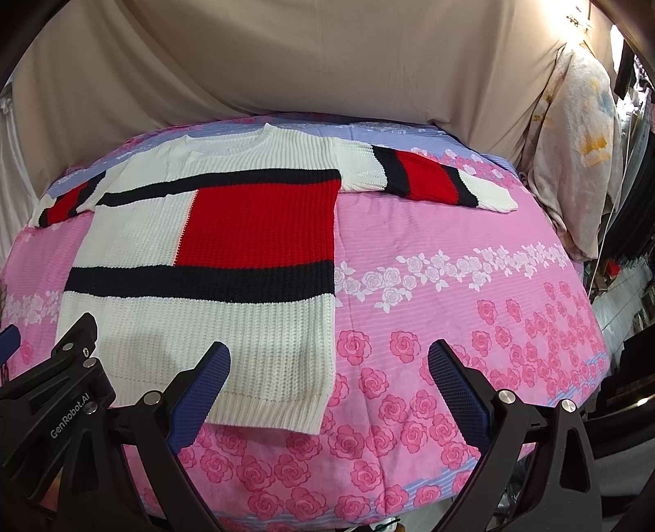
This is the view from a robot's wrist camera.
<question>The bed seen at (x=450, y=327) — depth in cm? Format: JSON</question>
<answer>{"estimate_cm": 27.6}</answer>
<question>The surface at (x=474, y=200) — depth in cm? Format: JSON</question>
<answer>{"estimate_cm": 41.9}</answer>
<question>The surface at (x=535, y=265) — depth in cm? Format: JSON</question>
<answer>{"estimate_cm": 35.8}</answer>
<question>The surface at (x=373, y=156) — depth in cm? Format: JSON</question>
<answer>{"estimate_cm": 45.5}</answer>
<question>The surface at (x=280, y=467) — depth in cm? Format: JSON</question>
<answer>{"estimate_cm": 17.6}</answer>
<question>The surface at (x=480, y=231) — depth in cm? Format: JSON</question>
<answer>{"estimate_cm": 38.4}</answer>
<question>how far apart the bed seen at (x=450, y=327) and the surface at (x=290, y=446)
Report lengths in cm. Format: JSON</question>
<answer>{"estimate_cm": 22.0}</answer>
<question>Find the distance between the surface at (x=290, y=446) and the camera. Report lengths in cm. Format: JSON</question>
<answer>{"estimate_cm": 19.0}</answer>
